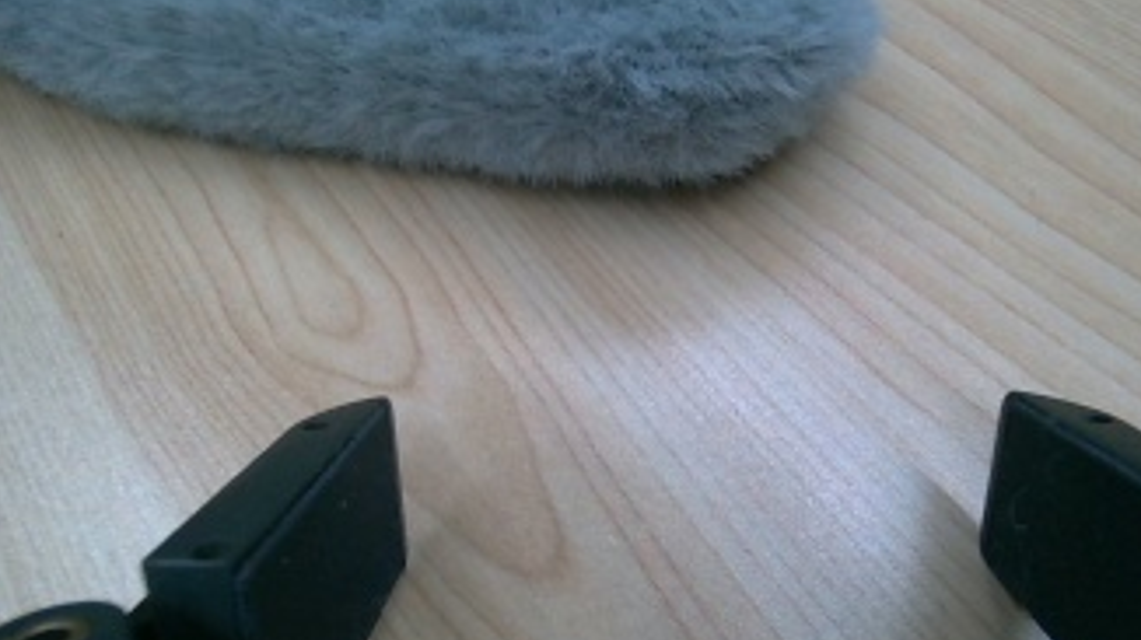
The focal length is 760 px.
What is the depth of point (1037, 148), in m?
0.14
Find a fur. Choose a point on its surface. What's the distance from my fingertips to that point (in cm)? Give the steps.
Where the fingertips would meet: pixel (685, 428), depth ~ 11.2 cm
Fur: pixel (540, 75), depth ~ 10.9 cm
Ahead = object depth - fingertip depth = 10.9 - 11.2 = -0.3 cm
Right of the fingertips ~ -2.1 cm
Down from the fingertips ~ -5.1 cm
Total distance = sqrt(ahead**2 + right**2 + down**2) = sqrt((-0.3)**2 + (-2.1)**2 + (-5.1)**2) = 5.5 cm
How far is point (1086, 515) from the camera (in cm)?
7.1
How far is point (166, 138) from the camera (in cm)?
13.9
